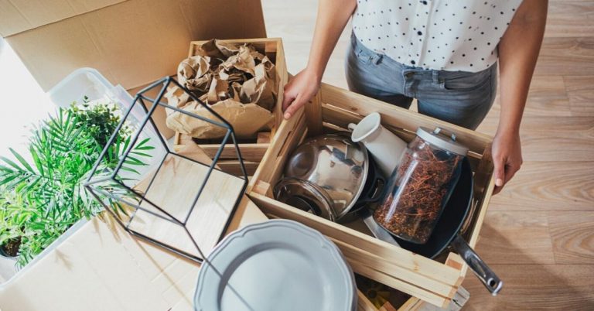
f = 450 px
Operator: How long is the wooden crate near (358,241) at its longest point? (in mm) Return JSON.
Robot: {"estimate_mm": 441}
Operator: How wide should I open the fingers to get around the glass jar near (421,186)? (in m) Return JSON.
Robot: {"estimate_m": 0.111}
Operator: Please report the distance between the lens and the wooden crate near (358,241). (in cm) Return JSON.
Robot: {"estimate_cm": 77.2}
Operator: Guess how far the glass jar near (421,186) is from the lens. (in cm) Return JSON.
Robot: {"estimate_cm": 79.6}
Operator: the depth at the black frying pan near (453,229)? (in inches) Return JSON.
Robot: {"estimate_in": 32.3}
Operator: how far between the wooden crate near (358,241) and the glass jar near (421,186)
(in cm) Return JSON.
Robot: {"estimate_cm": 15.2}
